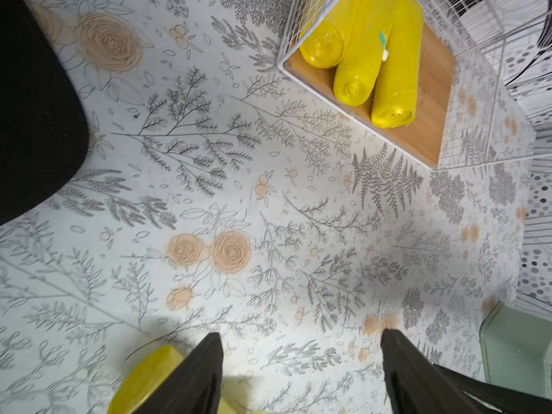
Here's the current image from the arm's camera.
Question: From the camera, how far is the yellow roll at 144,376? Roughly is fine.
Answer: About 17 centimetres

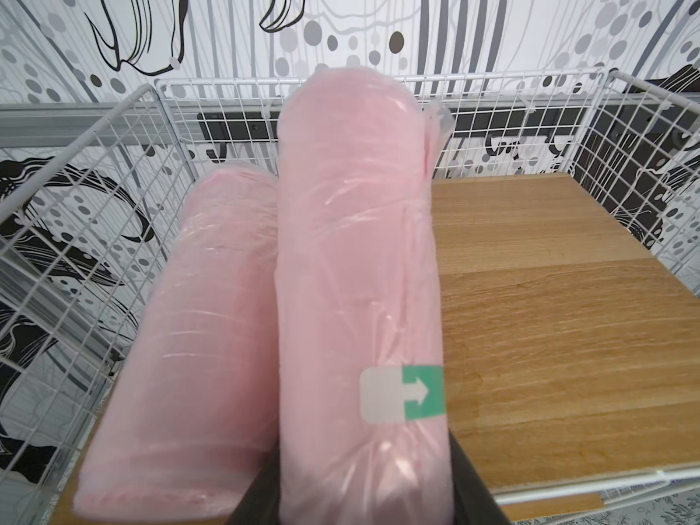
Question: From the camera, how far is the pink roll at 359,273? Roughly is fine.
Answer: About 7 centimetres

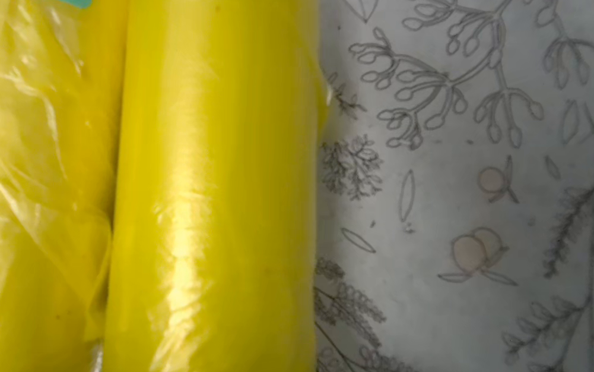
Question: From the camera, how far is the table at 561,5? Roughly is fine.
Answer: About 14 centimetres

